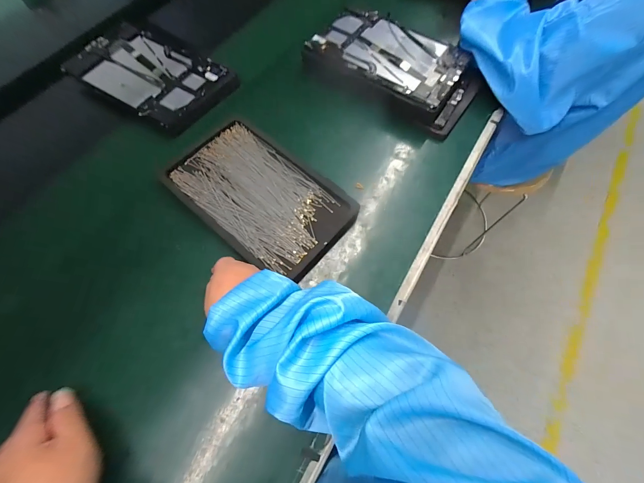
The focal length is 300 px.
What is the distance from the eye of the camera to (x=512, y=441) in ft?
0.505

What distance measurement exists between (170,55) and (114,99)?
12.1cm

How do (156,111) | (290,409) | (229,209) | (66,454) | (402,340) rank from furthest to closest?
(156,111)
(229,209)
(66,454)
(402,340)
(290,409)

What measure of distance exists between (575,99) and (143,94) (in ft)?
2.271

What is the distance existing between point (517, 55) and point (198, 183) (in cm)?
49.4

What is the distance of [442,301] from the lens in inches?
43.08

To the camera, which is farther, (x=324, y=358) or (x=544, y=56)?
(x=544, y=56)

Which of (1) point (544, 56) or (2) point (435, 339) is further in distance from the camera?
(2) point (435, 339)

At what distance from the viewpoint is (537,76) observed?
434 mm

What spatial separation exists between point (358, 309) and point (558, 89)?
0.496m

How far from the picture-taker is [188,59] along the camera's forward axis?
503mm

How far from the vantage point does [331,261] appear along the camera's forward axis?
2.066 feet

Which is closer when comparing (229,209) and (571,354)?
(229,209)

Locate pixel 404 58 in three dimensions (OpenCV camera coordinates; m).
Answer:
(0.132, -0.295, 0.476)

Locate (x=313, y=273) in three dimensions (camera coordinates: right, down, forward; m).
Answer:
(-0.019, 0.065, 0.611)

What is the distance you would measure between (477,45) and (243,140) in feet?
1.277

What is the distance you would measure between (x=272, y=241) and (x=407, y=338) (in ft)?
0.695

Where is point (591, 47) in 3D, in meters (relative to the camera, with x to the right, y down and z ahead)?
(0.378, -0.272, 0.416)

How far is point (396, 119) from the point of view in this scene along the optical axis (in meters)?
0.474

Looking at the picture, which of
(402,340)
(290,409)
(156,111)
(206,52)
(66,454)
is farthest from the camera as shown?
(206,52)

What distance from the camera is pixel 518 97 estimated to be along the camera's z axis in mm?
456

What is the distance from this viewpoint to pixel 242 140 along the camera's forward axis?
0.435 m

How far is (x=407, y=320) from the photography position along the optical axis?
1067 mm
